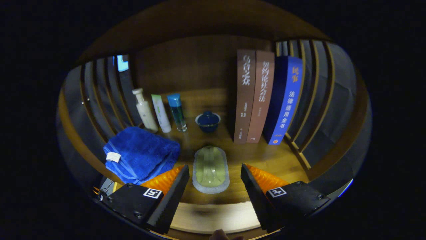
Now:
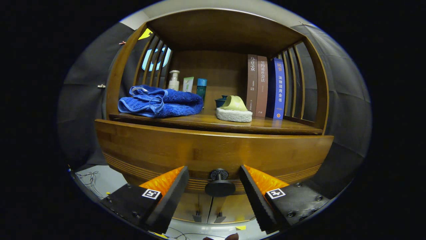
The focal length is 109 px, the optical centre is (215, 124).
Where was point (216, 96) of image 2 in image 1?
[199, 104]
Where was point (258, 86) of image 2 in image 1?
[253, 109]
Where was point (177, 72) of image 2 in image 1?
[140, 91]
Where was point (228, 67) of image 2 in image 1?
[210, 60]
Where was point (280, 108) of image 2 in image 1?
[279, 135]
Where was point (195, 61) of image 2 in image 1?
[161, 59]
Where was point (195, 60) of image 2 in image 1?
[161, 57]
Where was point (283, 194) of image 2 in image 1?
on the gripper
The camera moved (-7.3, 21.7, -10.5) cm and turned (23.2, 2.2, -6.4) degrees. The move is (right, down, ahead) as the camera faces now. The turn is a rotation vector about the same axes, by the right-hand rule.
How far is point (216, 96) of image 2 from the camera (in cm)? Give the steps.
In image 1: (199, 104)
Lens distortion: too large to triangulate
Depth ≈ 50.1 cm
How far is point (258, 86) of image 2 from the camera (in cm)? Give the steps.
In image 1: (253, 109)
Lens distortion: too large to triangulate
Depth ≈ 33.6 cm
